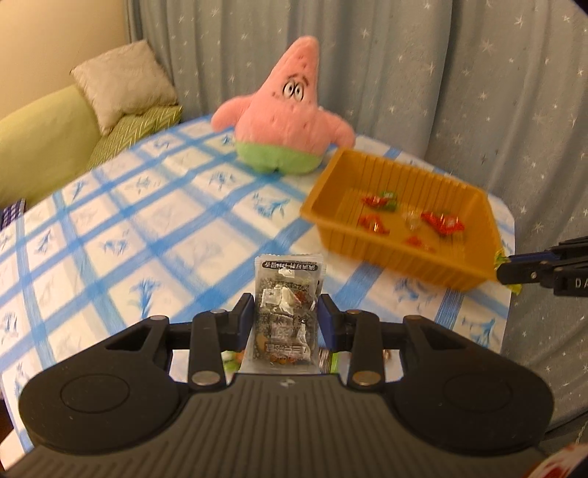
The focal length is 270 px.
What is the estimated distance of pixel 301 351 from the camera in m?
0.138

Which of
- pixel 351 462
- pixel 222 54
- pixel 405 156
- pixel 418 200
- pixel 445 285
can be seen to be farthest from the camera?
pixel 222 54

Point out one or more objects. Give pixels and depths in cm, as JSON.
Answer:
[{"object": "star-patterned curtain", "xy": [440, 73], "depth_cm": 45.1}, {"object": "pink star plush toy", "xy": [283, 121], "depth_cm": 40.1}, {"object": "beige cushion", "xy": [121, 85], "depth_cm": 93.7}, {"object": "orange ribbed tray", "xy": [331, 191], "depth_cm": 38.7}]

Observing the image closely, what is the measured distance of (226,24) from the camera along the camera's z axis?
29.27 inches

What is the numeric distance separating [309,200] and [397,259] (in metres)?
0.128

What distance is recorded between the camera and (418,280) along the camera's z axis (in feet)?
1.064

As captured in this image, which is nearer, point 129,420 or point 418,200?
point 129,420

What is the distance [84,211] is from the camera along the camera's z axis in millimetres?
405

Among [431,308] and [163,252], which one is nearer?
[431,308]

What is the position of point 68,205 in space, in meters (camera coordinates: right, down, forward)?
(-0.435, -0.054, 0.415)

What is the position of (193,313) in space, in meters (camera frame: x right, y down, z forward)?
(-0.106, 0.091, 0.289)

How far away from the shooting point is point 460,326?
0.272m

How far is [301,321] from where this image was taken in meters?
0.146

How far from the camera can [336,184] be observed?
1.342 ft

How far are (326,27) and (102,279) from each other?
0.759 metres

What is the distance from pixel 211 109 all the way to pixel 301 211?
929 millimetres

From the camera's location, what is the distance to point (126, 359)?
0.060m

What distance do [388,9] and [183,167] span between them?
601mm
